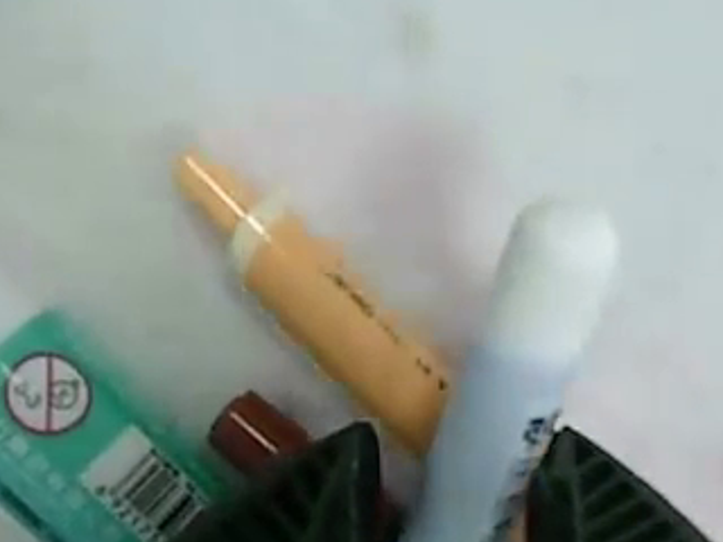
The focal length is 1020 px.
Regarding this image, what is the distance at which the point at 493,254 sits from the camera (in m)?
0.14

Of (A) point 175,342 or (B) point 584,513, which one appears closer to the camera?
(B) point 584,513

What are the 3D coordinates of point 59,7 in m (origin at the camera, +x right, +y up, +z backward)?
(-0.040, 0.035, -0.145)

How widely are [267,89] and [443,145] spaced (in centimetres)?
2.5

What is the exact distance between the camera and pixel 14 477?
0.13 metres

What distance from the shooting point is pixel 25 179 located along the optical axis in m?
0.15

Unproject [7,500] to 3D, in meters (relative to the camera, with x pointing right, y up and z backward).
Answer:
(-0.046, -0.030, -0.136)

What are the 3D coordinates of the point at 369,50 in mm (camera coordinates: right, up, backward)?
(1, 29, -139)

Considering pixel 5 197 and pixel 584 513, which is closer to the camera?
pixel 584 513

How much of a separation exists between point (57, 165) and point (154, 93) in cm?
1.8

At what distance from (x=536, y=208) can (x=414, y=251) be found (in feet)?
0.08

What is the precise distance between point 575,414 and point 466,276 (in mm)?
26

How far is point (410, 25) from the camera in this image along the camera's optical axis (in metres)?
0.14

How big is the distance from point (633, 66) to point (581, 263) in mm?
30

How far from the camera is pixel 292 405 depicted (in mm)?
150

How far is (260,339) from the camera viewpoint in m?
0.15

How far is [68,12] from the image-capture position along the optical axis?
145 millimetres

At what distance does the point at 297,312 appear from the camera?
14.2cm

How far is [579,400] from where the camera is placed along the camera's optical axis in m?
0.14
